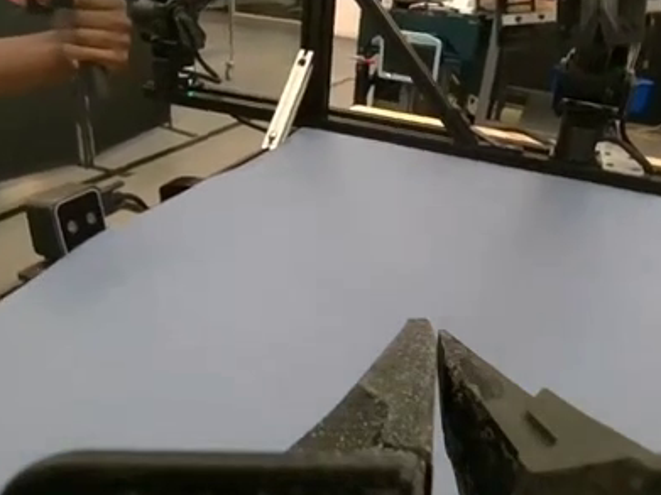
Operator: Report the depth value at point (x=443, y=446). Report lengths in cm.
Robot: 27.5 centimetres
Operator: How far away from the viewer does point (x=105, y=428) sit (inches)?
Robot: 11.0 inches
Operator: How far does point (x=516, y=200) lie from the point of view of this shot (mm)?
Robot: 583 millimetres
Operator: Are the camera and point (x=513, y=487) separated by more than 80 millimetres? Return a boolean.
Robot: False
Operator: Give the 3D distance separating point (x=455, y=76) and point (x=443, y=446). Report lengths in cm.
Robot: 250.1 centimetres
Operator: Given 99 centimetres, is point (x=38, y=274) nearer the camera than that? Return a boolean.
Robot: True
